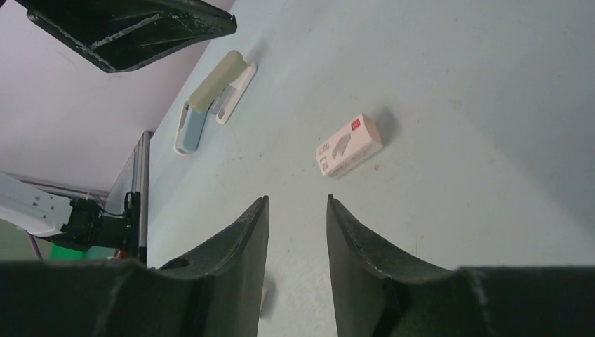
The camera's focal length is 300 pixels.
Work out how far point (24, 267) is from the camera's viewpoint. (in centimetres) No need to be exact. 3
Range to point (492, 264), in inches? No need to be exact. 7
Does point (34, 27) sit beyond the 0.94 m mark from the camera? No.
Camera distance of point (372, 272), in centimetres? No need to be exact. 6
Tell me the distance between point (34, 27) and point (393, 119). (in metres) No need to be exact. 0.74
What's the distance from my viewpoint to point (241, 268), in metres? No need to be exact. 0.08
